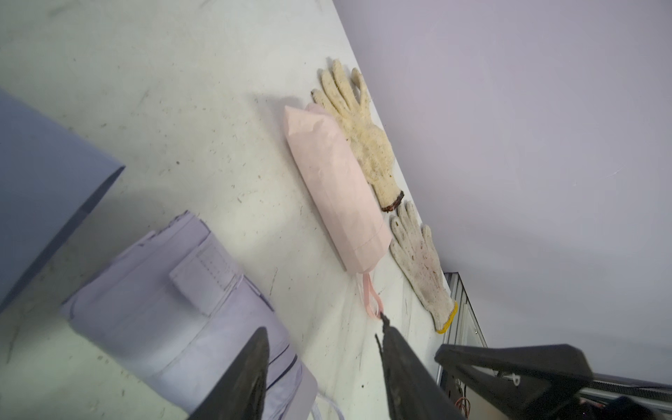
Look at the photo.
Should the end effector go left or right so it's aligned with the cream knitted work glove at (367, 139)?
right
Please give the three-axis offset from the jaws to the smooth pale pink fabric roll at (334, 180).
0.1 in right, 0.2 in up, 6.1 in forward
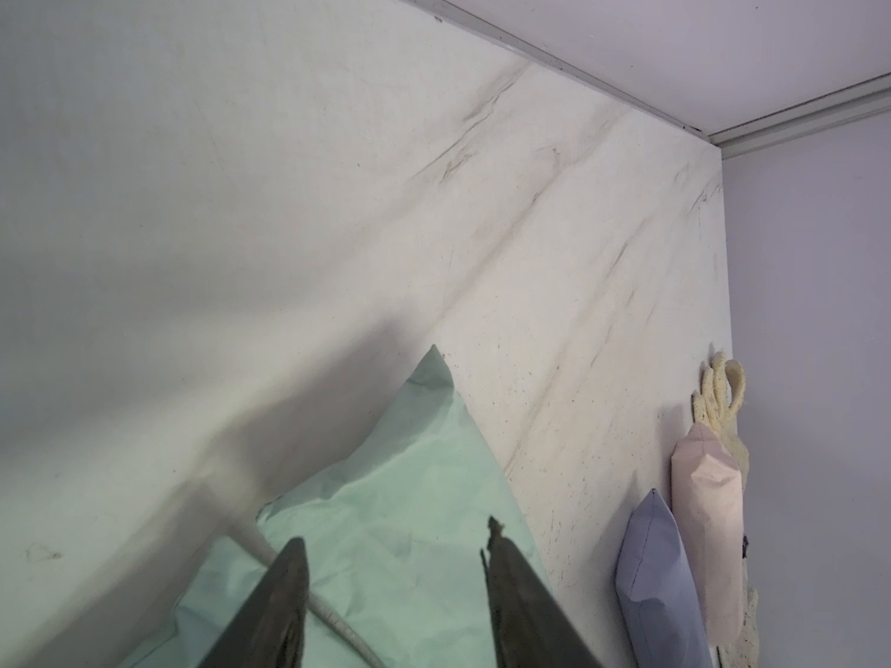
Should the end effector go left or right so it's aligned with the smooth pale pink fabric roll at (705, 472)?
right
